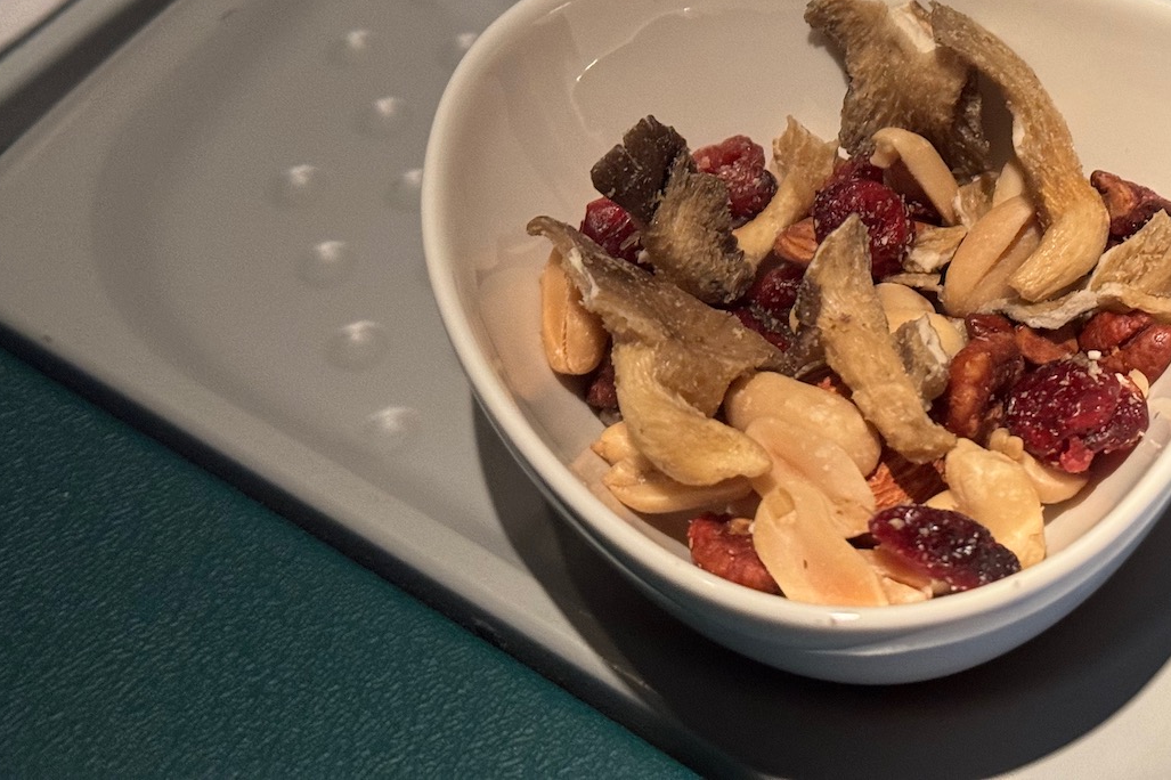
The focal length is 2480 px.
Input: So how far away from us is the caramelized pecan at (980, 383) in this picture, in mm? A rough figure will do. Return JSON.
Output: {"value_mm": 275}
Input: Depth reading at the dried cranberry at (942, 544), in mm? A rough figure will do. Return JSON.
Output: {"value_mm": 255}
Input: What distance is the white ceramic bowl from the camera at, in mm? A rough figure will do. Return JSON.
Output: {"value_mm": 320}
Input: Now find how far the caramelized pecan at (980, 383) is from the spot at (131, 168). In mm, please. A rough figure will do. Return JSON.
Output: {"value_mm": 127}
Input: farther from camera: the spot at (112, 266) or the spot at (1011, 436)? Return JSON.
Output: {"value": "spot at (112, 266)"}
Input: Give me the depth of the spot at (852, 513). In mm, please. A rough figure will do. Return JSON.
Output: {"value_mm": 267}
Input: Please compute the straight-line distance between the white ceramic bowl at (764, 72) and the dried cranberry at (942, 544). In mm, please. A rough figure will do. Return JSON.
Output: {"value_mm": 85}
